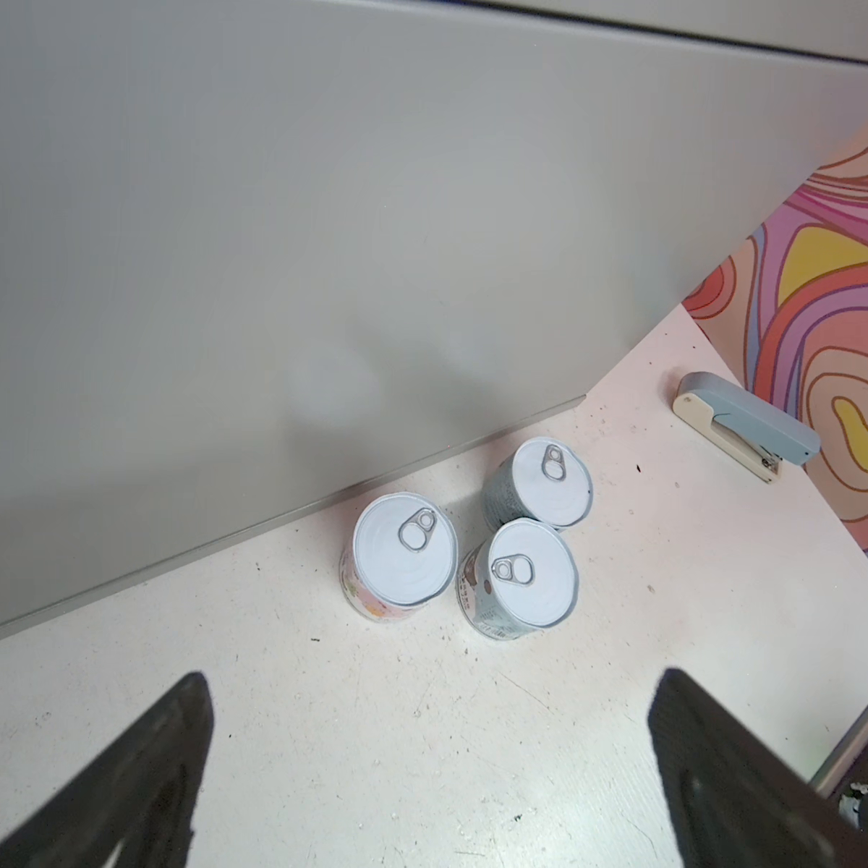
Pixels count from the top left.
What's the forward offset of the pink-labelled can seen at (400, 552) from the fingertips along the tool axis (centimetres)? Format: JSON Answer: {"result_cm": 19.7}
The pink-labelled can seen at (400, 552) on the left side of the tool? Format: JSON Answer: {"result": true}
